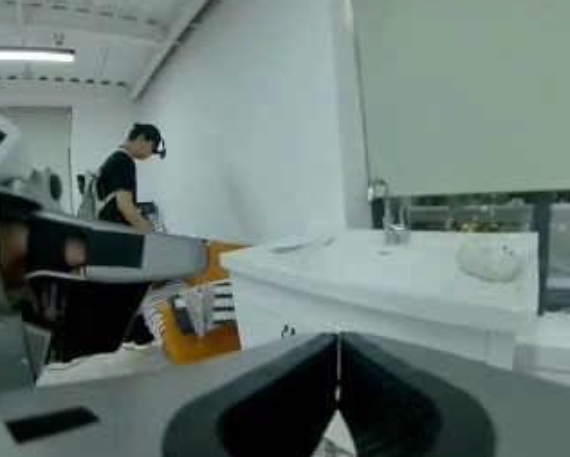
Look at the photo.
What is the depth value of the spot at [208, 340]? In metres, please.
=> 1.403 metres.
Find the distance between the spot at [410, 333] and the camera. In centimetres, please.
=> 55.1 centimetres.
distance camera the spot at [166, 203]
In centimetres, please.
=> 313.2 centimetres.
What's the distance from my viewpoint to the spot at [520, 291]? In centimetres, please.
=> 41.7 centimetres.
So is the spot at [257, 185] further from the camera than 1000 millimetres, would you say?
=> Yes.
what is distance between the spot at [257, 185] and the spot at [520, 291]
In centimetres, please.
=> 147.5 centimetres.
